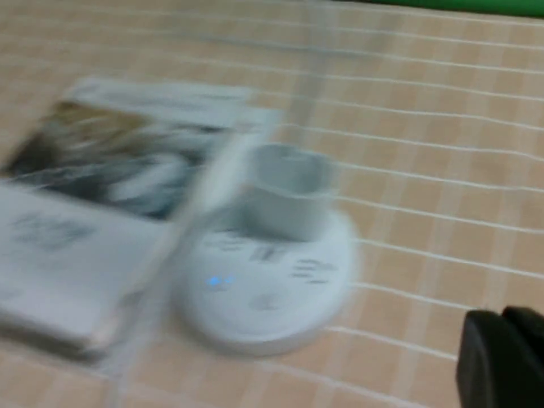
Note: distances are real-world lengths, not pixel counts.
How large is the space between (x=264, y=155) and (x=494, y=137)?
0.223 meters

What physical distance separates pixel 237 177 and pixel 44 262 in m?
0.167

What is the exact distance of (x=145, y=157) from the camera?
46.8 centimetres

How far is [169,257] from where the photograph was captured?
42.3 centimetres

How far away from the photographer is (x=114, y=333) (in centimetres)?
38.2

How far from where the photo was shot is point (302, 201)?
0.347 metres

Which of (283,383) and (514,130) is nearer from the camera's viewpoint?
(283,383)

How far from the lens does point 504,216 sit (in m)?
0.402

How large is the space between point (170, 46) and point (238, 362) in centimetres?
39.8

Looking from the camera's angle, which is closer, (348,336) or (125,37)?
(348,336)

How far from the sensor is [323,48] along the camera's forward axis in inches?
22.37

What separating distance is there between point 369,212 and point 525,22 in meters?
0.299

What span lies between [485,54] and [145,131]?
0.349 metres

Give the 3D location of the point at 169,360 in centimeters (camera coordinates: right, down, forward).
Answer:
(-7.4, 11.4, 37.8)

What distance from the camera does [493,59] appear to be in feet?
1.689

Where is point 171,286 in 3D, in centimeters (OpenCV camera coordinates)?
(-8.0, 6.6, 41.5)

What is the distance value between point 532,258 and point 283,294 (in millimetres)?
191

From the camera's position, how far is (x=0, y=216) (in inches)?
17.90

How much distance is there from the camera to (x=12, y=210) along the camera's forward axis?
0.457 m

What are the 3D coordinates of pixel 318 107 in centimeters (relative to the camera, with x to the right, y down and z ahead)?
(4.7, -9.6, 51.4)

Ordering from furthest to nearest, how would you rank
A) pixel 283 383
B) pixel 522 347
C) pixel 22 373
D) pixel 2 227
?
pixel 2 227, pixel 22 373, pixel 283 383, pixel 522 347

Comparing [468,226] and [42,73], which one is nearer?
[468,226]

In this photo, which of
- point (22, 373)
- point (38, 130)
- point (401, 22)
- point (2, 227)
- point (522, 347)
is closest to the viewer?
point (522, 347)
